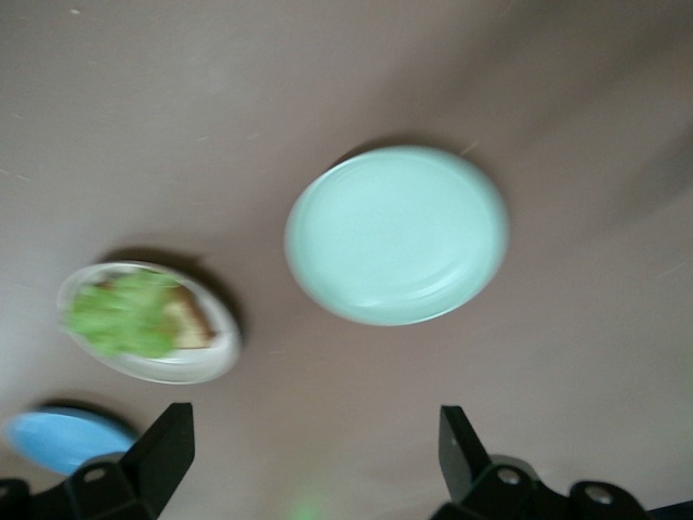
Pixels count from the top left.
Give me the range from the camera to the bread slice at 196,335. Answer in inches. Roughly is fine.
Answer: 20 in.
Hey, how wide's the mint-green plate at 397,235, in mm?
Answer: 212 mm.
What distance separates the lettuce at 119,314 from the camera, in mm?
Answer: 454 mm.
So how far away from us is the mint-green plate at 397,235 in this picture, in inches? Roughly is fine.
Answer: 16 in.
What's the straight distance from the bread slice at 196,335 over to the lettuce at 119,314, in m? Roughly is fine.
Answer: 0.09 m.
